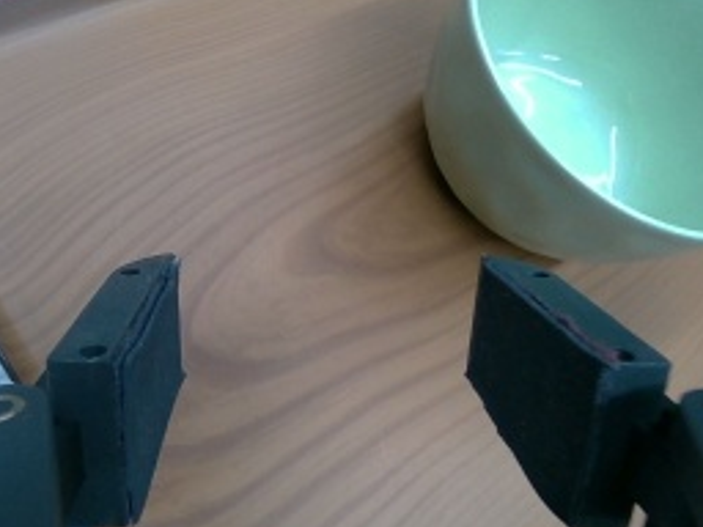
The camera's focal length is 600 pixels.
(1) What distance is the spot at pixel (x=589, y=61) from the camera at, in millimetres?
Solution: ~250 millimetres
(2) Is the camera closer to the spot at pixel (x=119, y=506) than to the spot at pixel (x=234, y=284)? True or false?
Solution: true
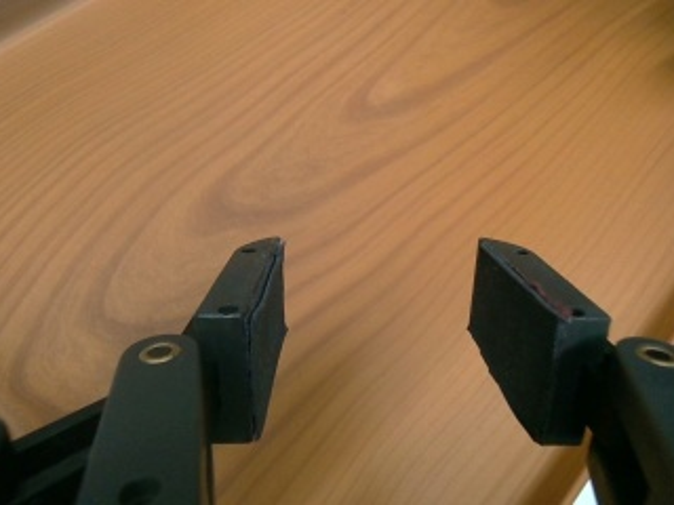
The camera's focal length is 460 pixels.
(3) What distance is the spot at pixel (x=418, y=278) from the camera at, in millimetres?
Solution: ~167 millimetres
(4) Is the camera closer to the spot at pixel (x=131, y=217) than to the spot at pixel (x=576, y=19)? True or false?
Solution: true
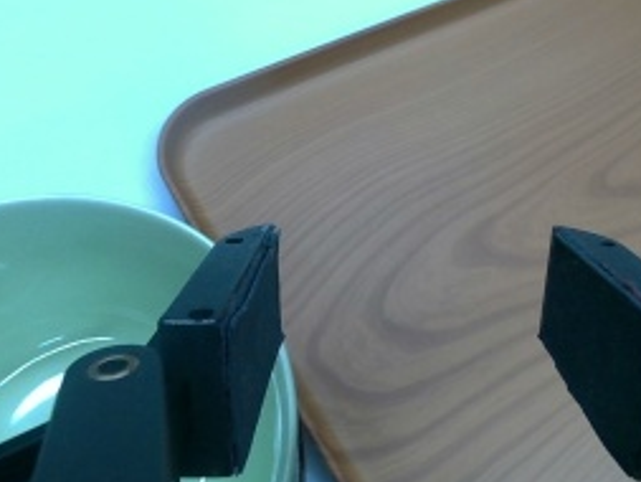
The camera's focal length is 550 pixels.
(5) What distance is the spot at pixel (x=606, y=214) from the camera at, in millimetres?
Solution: ~241 millimetres
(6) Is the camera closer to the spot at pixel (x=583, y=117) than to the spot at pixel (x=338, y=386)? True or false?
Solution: false
